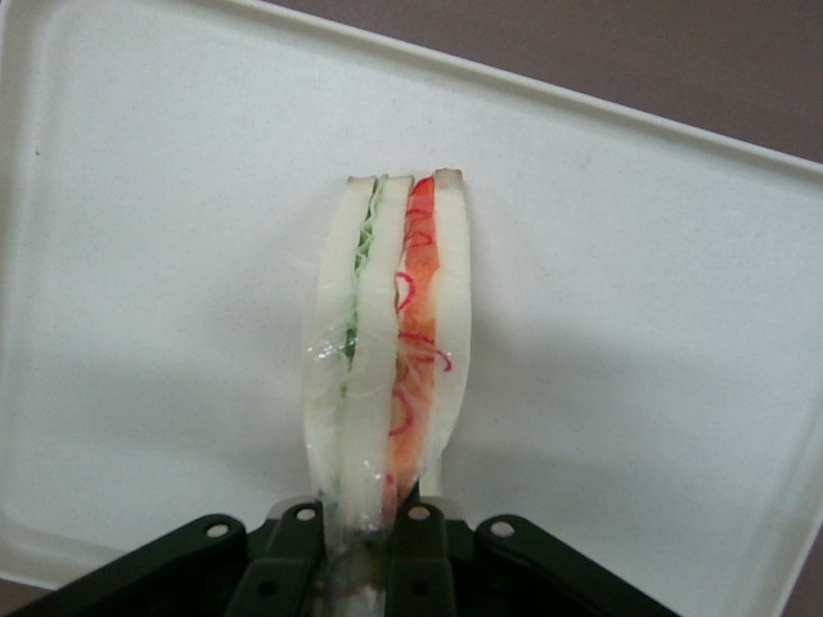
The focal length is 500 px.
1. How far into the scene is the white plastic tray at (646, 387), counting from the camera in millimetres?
220 millimetres
